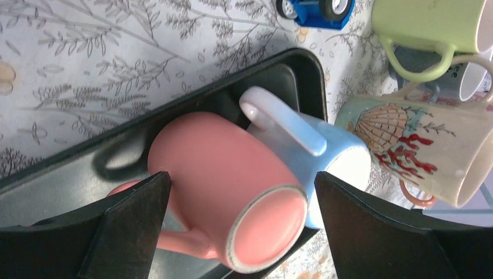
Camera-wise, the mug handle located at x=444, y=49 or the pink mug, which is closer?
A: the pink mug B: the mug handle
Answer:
A: the pink mug
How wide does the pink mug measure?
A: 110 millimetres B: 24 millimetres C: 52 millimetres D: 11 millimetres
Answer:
A: 110 millimetres
